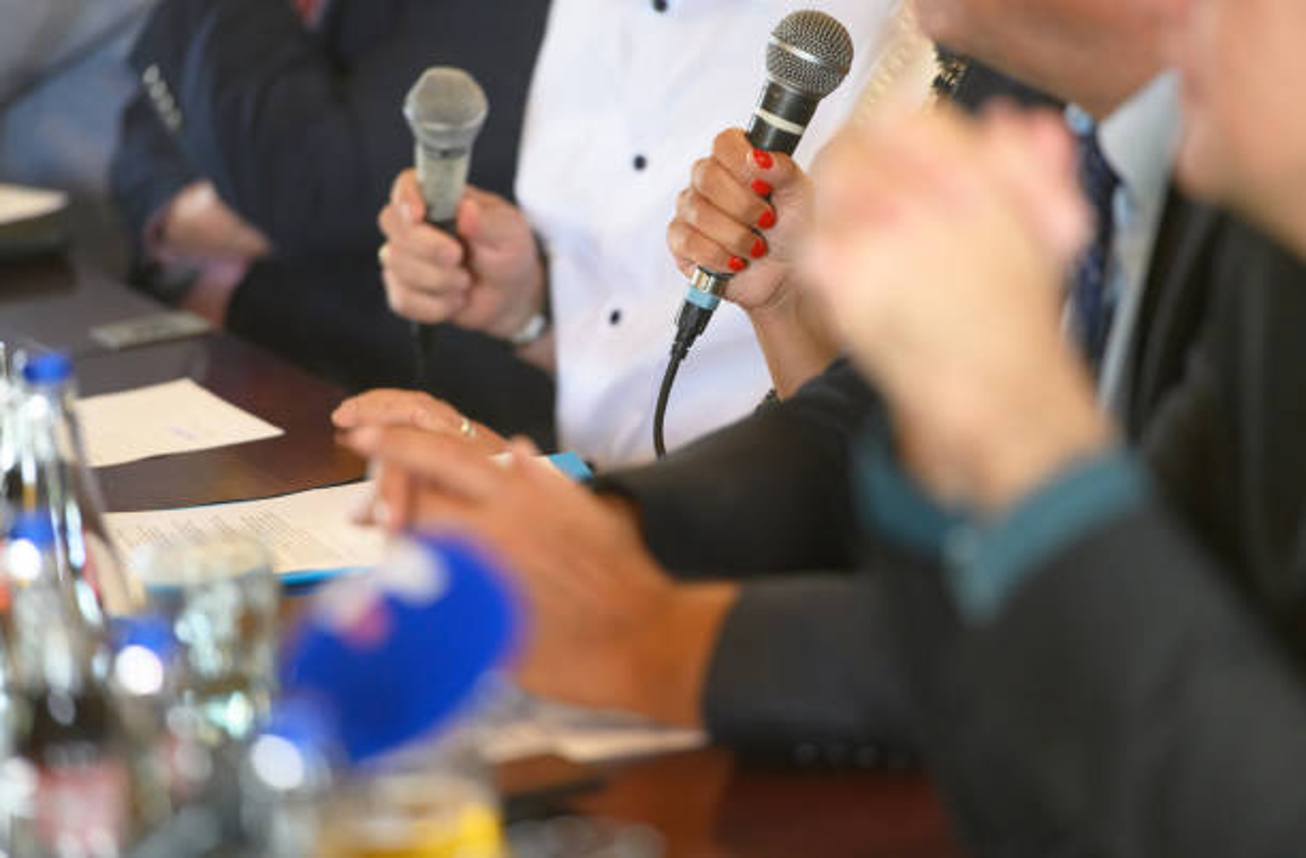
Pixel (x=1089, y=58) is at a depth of 126 cm.
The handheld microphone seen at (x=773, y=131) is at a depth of 163 cm.
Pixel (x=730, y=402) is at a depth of 194 cm.
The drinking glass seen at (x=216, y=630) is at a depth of 110 cm.
